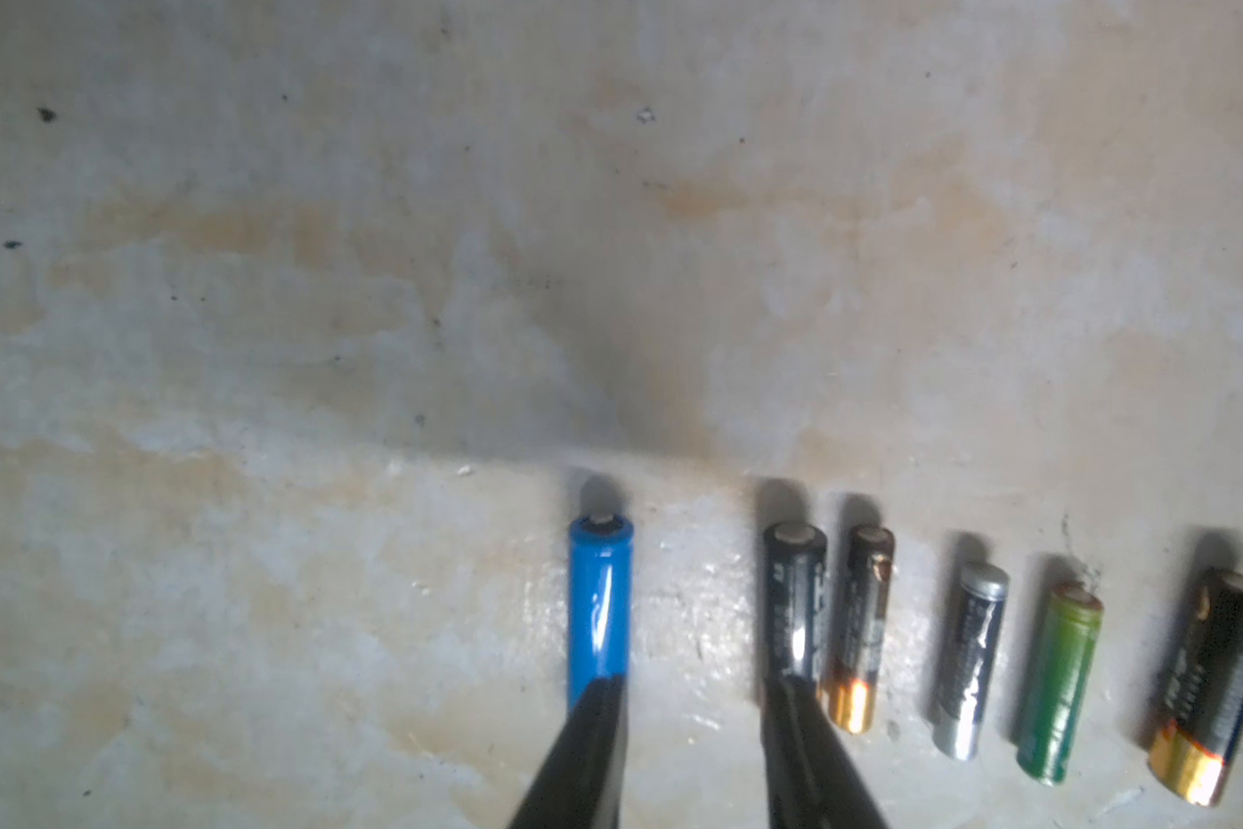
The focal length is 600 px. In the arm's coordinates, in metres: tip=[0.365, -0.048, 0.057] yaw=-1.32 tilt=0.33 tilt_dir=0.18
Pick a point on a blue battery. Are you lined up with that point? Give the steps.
Blue battery: at (603, 532)
Going straight down, the gripper lands at: (707, 574)
Gap right in the picture ≈ -0.022 m
Gap up in the picture ≈ 0.014 m
Picture right, in the arm's axes = (cos(yaw), sin(yaw)) = (cos(-1.32), sin(-1.32)) = (0.248, -0.969)
Picture up, in the arm's axes = (-sin(yaw), cos(yaw)) = (0.969, 0.248)
Move = gap right × picture right + gap up × picture up = -0.022 × (0.248, -0.969) + 0.014 × (0.969, 0.248) = (0.008, 0.025) m
Goal = tip + move = (0.365, -0.048) + (0.008, 0.025) = (0.373, -0.023) m
Length of the move = √(0.008² + 0.025²) = 0.026 m
Lined up (within 0.02 m)? 0.026 ≥ 0.02, so no
